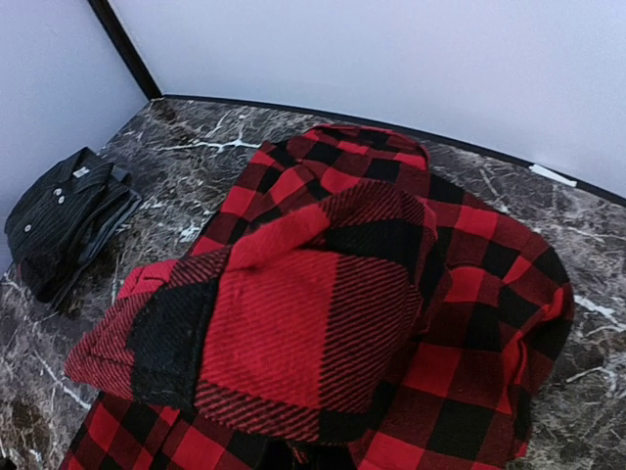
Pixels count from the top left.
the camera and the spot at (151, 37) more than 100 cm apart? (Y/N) N
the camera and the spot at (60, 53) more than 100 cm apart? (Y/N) N
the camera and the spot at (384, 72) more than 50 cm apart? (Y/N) N
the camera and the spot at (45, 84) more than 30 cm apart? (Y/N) Y
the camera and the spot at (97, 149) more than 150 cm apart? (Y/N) N
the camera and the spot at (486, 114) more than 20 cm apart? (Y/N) Y
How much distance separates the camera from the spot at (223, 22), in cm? around 44.7 cm
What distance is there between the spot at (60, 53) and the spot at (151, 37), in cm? around 20.2 cm
